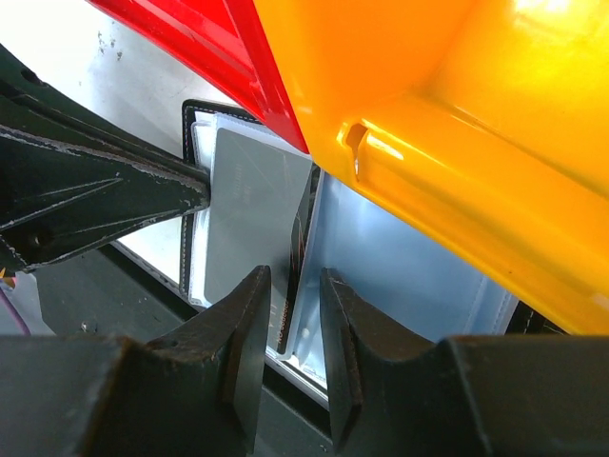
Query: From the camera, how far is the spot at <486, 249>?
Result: The camera is 79 mm from the spot at <486, 249>.
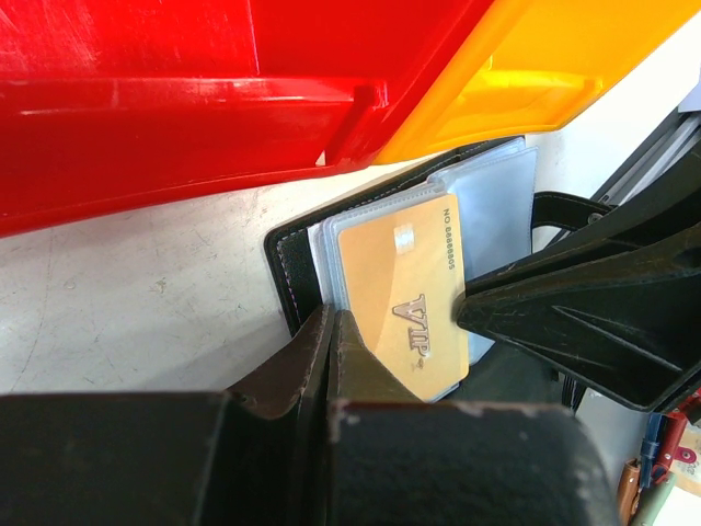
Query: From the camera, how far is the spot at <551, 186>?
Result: The camera is 261 mm from the spot at <551, 186>.
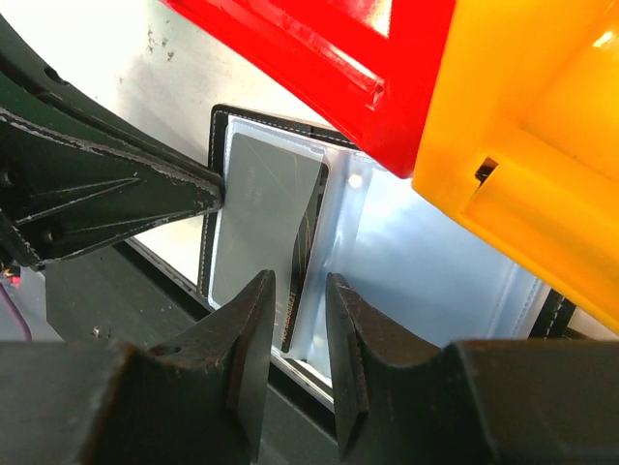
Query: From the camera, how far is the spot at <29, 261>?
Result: The camera is 160 mm from the spot at <29, 261>.
